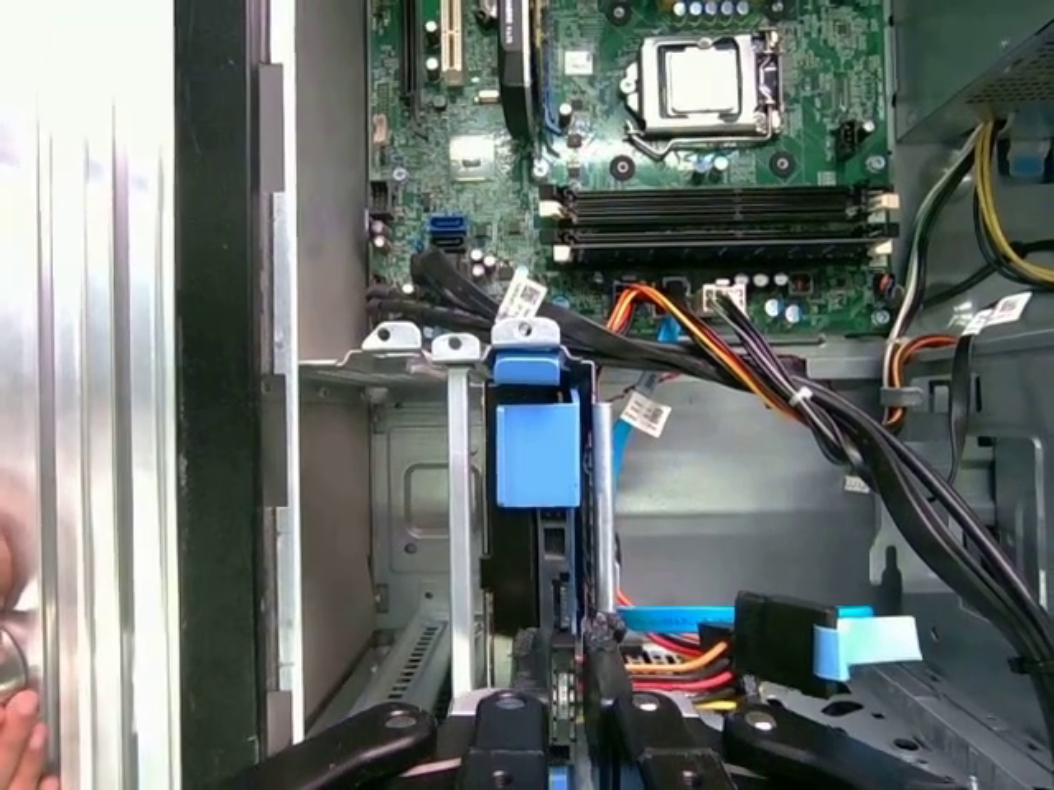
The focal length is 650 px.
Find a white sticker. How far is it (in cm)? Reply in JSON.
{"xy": [643, 412], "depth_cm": 26.6}
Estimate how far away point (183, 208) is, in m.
0.151
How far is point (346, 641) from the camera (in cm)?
25.7
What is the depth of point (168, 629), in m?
0.326
